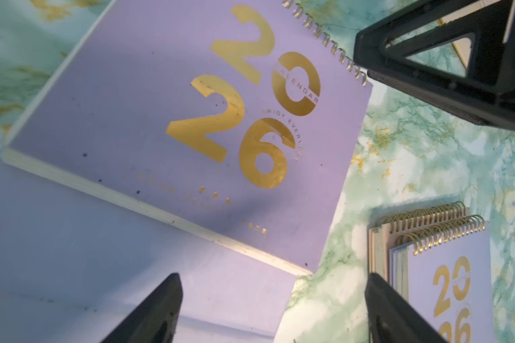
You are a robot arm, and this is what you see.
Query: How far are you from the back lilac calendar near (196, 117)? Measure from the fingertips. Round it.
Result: The fingertips are 3in from the back lilac calendar near (196, 117).
